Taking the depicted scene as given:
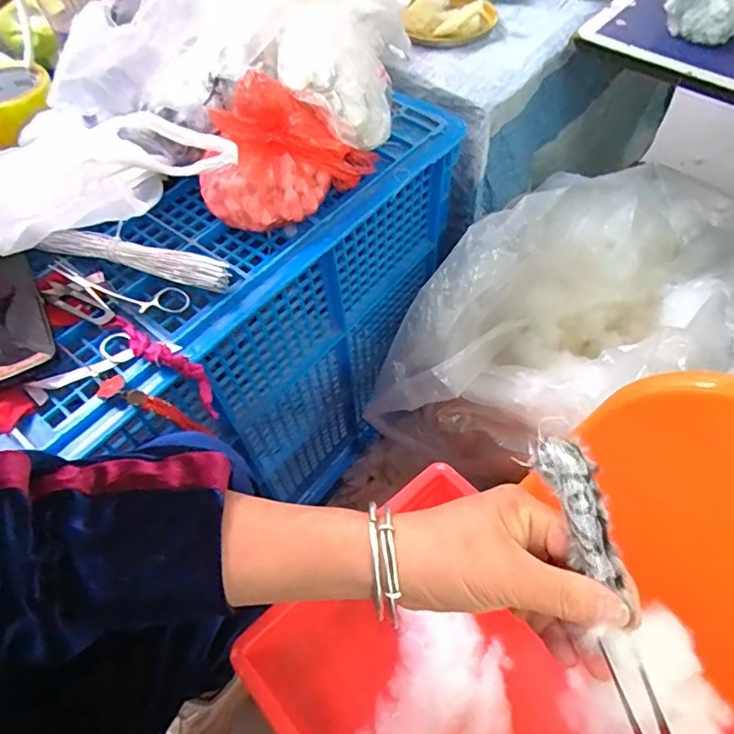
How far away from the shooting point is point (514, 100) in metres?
0.632

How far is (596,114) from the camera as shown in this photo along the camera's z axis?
86.0 cm

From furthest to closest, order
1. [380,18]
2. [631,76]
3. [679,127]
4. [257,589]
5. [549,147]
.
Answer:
[679,127], [631,76], [549,147], [380,18], [257,589]

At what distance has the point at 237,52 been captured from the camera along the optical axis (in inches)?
19.21

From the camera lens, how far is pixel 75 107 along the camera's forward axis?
480 mm

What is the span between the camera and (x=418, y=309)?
0.612 m

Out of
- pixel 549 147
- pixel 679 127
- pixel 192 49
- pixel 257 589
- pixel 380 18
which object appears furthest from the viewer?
pixel 679 127

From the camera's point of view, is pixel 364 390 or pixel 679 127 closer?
pixel 364 390

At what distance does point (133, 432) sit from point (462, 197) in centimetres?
51.4

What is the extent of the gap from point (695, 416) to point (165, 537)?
0.353 m

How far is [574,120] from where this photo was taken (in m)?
0.805

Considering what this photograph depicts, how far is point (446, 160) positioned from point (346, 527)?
460 millimetres

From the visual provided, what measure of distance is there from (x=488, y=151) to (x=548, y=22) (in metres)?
0.227

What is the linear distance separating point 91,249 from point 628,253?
2.169 ft

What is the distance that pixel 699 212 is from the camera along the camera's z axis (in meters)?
0.729

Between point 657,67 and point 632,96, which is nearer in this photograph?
point 657,67

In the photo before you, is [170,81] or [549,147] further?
[549,147]

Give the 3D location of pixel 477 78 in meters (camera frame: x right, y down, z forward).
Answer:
(0.136, -0.354, 0.636)

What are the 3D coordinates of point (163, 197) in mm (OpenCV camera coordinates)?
(-216, -180, 550)

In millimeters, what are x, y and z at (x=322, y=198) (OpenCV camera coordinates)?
(-44, -164, 506)

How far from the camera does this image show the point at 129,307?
1.513 feet

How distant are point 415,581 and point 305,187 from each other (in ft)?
1.199

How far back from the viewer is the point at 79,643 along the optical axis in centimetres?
31.3
